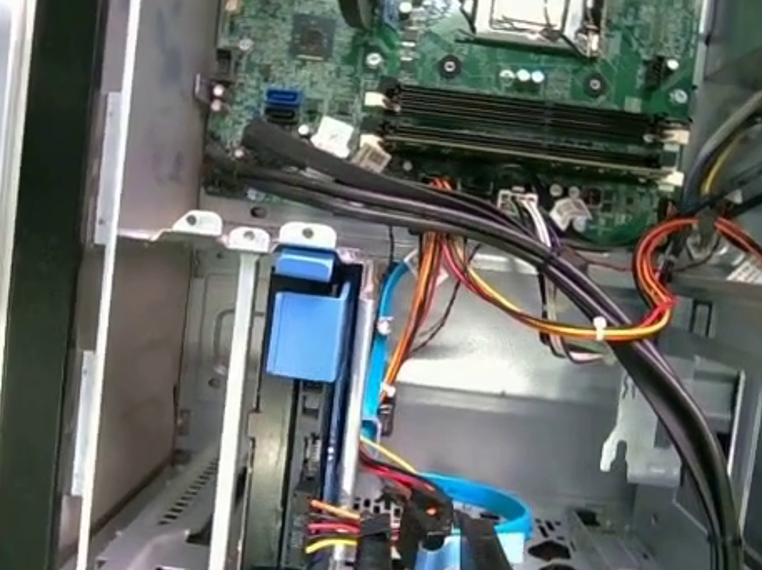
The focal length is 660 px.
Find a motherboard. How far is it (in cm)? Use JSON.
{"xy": [484, 32], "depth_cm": 33.2}
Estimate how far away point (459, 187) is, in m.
0.329
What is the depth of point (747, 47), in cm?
30.3
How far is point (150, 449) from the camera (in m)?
0.305
